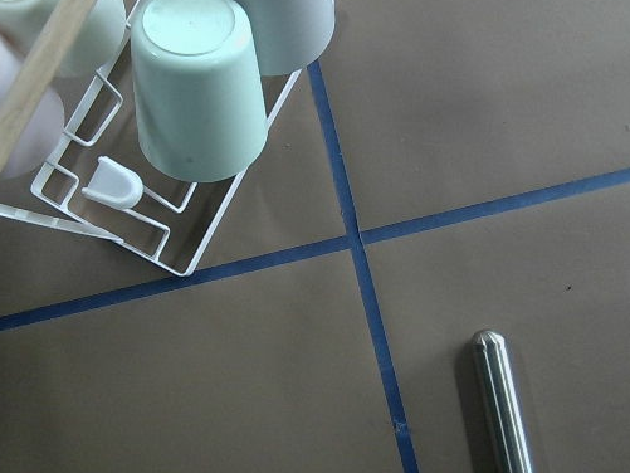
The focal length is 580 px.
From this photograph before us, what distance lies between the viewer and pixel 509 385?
15.27 inches

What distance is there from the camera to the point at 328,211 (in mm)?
418

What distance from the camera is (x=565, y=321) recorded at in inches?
16.00

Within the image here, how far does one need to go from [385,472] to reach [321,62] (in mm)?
293

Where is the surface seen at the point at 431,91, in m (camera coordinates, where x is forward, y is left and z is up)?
(0.423, -0.084, 0.105)

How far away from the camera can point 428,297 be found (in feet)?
1.348

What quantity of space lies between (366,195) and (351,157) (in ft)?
0.097

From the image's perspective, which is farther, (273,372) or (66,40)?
(273,372)

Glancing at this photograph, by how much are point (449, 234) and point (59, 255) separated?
281mm

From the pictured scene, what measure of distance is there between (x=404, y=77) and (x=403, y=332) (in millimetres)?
183

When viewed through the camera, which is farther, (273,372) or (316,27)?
(273,372)

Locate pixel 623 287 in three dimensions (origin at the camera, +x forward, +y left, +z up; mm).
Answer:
(407, -212, -35)

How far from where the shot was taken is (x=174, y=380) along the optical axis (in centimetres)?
41.2

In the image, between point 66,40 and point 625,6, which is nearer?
point 66,40

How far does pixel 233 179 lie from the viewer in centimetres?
42.2

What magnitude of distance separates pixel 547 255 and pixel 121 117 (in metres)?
0.321

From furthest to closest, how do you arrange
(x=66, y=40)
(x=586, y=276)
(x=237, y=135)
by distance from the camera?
(x=586, y=276)
(x=237, y=135)
(x=66, y=40)

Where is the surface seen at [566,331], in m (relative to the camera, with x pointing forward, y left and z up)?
(0.406, -0.173, -0.065)

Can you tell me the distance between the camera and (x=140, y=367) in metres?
0.413

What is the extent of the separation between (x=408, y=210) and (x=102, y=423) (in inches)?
10.38

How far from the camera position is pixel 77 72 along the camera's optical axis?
35.2cm

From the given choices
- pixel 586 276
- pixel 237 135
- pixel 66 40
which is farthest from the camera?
pixel 586 276

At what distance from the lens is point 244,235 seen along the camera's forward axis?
16.50 inches
